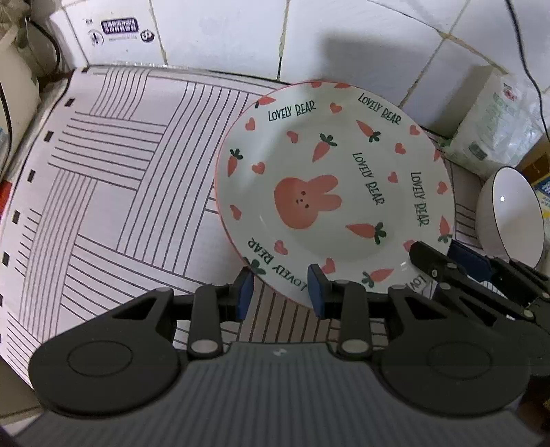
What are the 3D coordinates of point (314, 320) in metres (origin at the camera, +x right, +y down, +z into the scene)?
(0.031, 0.089, 0.196)

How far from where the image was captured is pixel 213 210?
219 millimetres

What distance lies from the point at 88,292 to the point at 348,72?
0.346 meters

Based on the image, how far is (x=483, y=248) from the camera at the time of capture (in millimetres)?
213

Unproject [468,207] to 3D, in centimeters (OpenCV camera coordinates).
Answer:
(22.8, -0.5, 24.3)

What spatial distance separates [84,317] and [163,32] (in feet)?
1.037

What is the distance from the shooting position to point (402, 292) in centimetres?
8.7

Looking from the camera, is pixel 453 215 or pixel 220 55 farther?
pixel 220 55

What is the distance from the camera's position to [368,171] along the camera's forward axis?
0.709 ft

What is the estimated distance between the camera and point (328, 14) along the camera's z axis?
0.598 ft

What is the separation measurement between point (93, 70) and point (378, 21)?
35.9 cm

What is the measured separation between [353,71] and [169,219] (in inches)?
9.44

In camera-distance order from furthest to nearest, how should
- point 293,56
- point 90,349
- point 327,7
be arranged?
1. point 293,56
2. point 327,7
3. point 90,349

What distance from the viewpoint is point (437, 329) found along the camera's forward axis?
0.059 m

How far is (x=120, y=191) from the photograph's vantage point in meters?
0.216

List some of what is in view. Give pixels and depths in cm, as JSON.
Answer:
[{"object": "rabbit plate", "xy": [330, 193], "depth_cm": 20.6}, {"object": "striped mat", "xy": [113, 193], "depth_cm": 21.5}]

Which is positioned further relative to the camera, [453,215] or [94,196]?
[94,196]

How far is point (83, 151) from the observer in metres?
0.225
